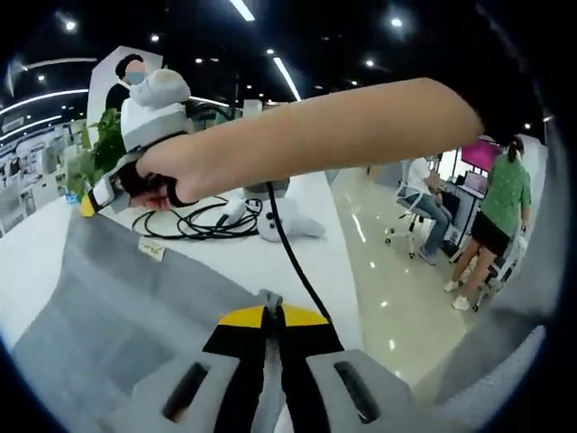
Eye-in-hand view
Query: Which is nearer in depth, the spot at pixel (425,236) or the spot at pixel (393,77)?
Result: the spot at pixel (425,236)
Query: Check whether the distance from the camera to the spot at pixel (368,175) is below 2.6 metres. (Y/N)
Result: N
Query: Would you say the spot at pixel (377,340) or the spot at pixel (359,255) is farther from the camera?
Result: the spot at pixel (359,255)
